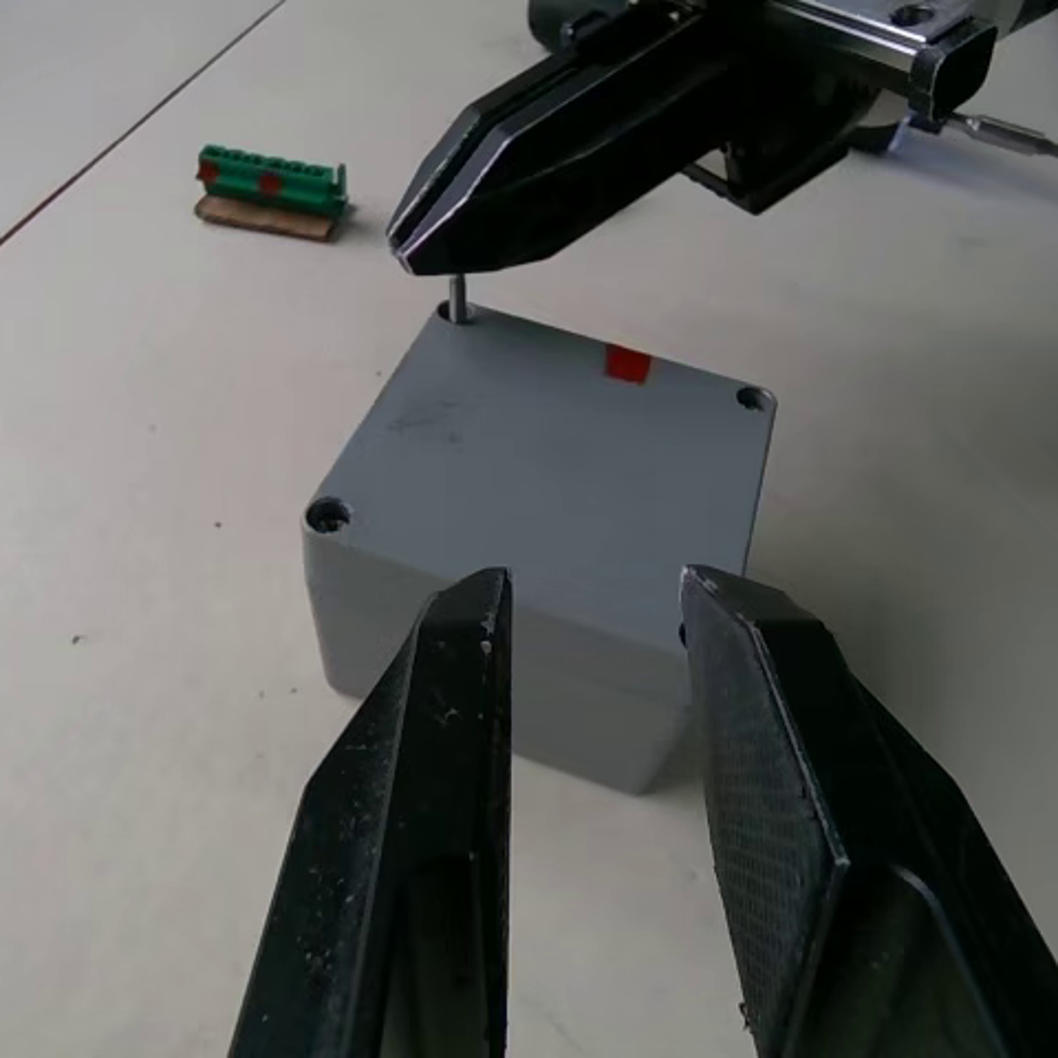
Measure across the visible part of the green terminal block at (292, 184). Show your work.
Physical span ≈ 4.7 cm
Opposite edges: (199, 169), (345, 193)
Apparent span = √((345 - 199)² + (193 - 169)²) = 148 px
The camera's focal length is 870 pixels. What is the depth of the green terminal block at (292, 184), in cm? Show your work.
Depth = focal length · physical span / apparent span = 870 · 4.7 / 148 = 27.6 cm
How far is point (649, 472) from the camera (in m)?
0.160
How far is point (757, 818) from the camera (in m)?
0.073
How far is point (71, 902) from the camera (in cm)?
16.0
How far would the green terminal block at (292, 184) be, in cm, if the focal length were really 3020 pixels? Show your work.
Depth = focal length · physical span / apparent span = 3020 · 4.7 / 148 = 95.9 cm
